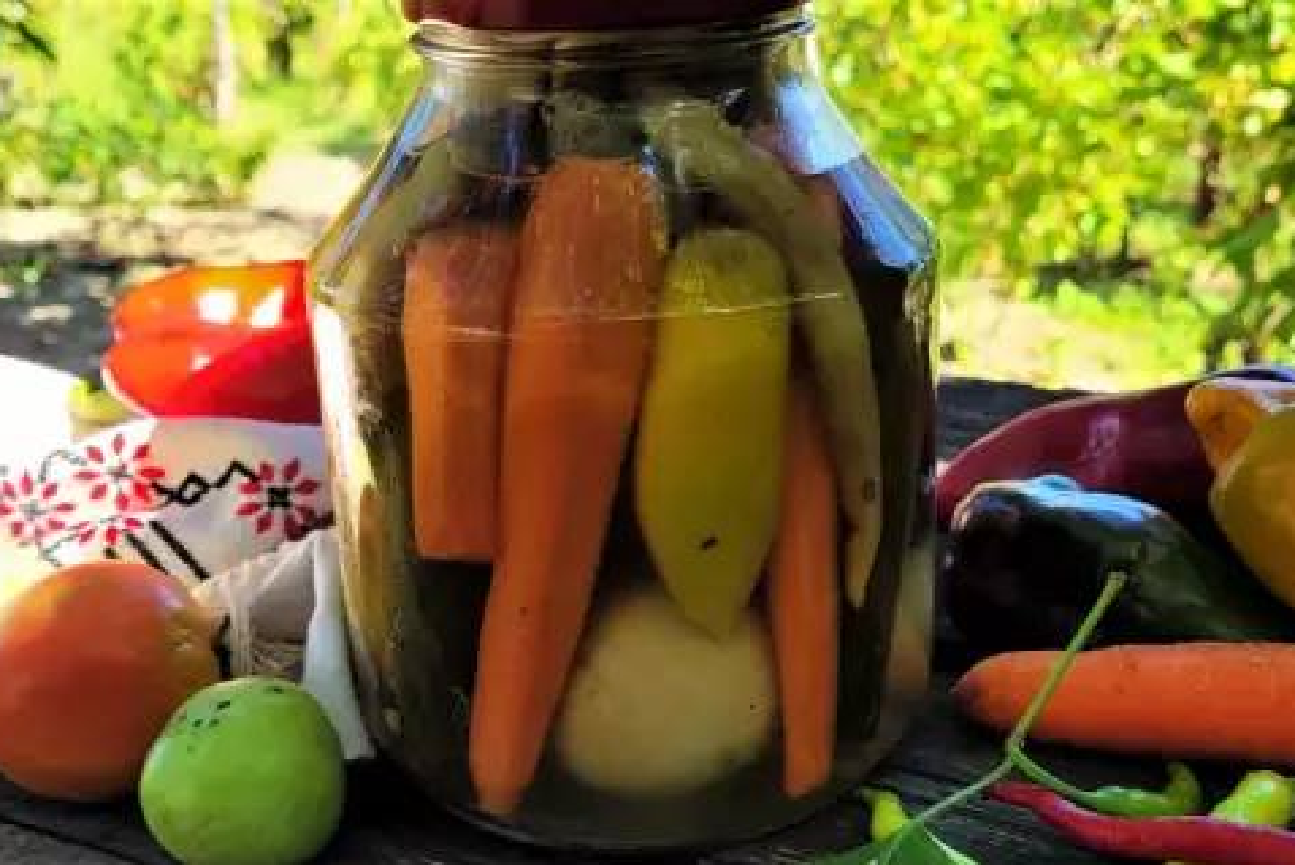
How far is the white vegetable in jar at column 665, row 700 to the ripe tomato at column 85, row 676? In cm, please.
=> Roughly 14.1 cm
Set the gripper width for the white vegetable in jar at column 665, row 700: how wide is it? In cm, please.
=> Roughly 5.1 cm
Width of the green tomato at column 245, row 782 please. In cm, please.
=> Roughly 4.5 cm
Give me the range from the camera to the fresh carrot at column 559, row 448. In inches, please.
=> Roughly 22.2 in
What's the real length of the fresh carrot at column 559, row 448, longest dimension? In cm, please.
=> Roughly 14.4 cm
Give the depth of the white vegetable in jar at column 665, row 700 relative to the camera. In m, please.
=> Roughly 0.574 m
